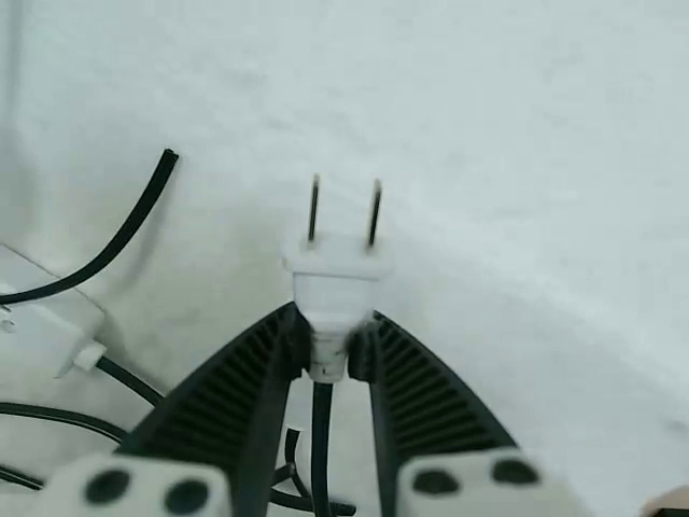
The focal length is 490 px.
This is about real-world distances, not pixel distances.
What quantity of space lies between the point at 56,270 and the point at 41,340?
2.6 cm

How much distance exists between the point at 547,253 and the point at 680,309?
49 mm

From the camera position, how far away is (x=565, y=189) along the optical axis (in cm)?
15.1

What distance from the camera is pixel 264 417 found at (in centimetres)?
9.6

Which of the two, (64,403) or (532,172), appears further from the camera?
(64,403)

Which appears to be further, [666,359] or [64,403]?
[64,403]

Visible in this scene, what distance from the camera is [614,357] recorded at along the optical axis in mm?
173

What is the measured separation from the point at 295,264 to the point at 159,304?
8.8 centimetres

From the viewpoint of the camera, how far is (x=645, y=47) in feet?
0.435

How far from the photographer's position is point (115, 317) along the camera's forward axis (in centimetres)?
19.2

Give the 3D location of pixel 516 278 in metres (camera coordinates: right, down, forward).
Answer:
(0.060, 0.009, 0.165)

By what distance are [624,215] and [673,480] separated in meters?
0.118

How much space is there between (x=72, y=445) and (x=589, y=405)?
0.222 m

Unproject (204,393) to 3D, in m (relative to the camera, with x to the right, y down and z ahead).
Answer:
(-0.026, 0.028, 0.096)

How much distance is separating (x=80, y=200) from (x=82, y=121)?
0.028 metres

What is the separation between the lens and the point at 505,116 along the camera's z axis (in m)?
0.144

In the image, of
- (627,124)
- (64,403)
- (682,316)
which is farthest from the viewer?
(64,403)

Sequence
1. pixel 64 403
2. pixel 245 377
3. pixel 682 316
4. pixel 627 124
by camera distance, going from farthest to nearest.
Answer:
pixel 64 403, pixel 682 316, pixel 627 124, pixel 245 377

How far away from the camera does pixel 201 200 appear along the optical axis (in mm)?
167

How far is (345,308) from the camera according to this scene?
128 millimetres

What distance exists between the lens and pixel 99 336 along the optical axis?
0.643ft

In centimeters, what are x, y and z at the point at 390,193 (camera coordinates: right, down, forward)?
(1.7, -1.9, 15.8)

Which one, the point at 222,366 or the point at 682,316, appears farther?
the point at 682,316
